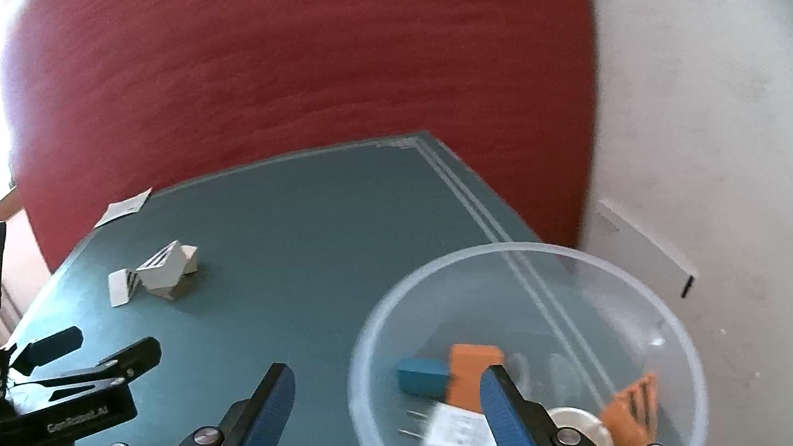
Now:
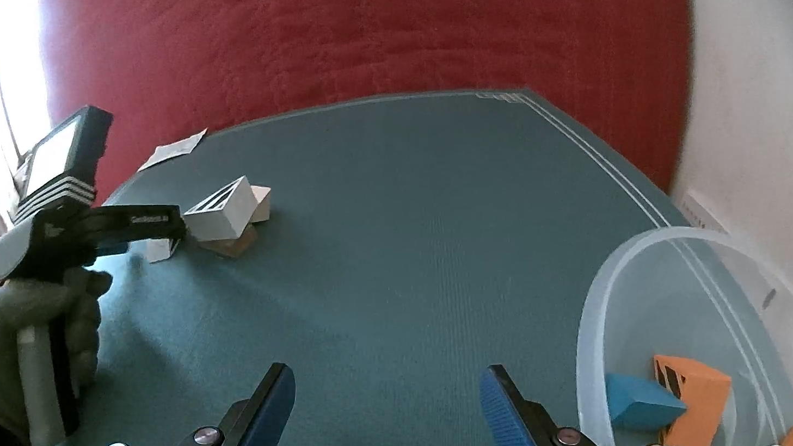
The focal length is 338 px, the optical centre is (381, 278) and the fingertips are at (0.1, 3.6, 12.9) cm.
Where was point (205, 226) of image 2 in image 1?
[152, 278]
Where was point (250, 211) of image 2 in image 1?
[183, 265]
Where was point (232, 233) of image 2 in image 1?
[171, 282]
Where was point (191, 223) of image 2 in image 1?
[142, 276]
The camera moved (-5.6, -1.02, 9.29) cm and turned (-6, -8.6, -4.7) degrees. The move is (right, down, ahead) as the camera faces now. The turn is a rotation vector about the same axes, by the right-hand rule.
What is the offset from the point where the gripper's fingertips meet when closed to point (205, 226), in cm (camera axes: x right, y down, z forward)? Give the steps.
Match in image 1: (152, 278)
Lens distortion: too large to triangulate
Depth by eye ~ 23.5 cm
Right of the camera ~ -13.7 cm
Down from the camera ~ -4.0 cm
Offset = (right, down, depth) - fingertips = (-13.7, -4.0, 23.5) - (0.1, 3.6, 12.9) = (-13.8, -7.6, 10.6) cm
If I closed now, would that point be between the fingertips? no
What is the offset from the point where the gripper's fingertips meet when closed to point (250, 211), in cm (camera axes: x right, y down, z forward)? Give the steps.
Match in image 1: (183, 265)
Lens distortion: too large to triangulate
Depth by eye ~ 26.1 cm
Right of the camera ~ -10.9 cm
Down from the camera ~ -5.6 cm
Offset = (right, down, depth) - fingertips = (-10.9, -5.6, 26.1) - (0.1, 3.6, 12.9) = (-11.0, -9.2, 13.2) cm
If I closed now, would that point be between the fingertips? no
